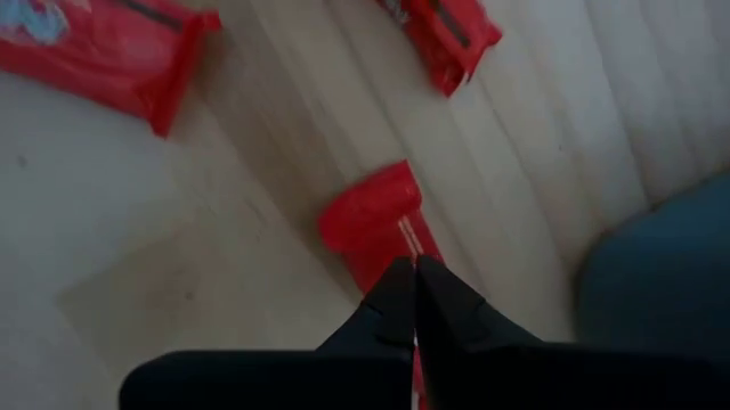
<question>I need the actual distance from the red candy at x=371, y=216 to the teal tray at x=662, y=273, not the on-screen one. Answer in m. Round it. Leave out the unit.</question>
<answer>0.10</answer>
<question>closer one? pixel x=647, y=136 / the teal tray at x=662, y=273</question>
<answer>teal tray at x=662, y=273</answer>
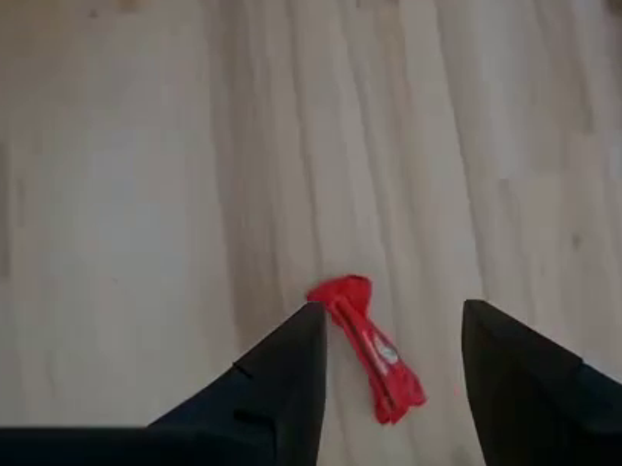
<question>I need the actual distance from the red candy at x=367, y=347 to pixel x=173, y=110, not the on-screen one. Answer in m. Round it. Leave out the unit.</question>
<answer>0.17</answer>
